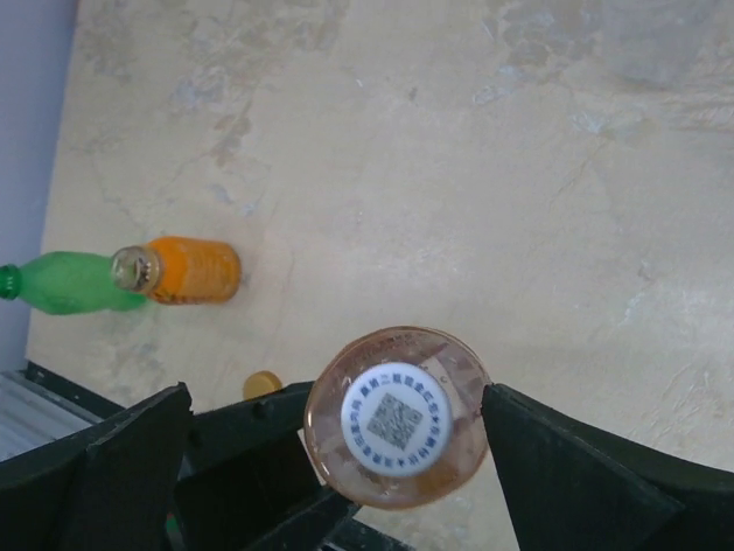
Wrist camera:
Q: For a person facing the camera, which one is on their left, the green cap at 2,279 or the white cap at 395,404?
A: The white cap.
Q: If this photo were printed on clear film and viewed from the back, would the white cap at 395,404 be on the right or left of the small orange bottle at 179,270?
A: Left.
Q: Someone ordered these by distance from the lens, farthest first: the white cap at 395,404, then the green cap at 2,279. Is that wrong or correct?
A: Wrong.
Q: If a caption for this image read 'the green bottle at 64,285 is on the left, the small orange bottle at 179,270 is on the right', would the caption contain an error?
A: No.
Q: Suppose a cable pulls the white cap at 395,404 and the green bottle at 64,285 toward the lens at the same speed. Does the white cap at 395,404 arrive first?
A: Yes.
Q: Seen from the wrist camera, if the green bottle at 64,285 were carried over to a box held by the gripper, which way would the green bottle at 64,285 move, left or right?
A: Right.
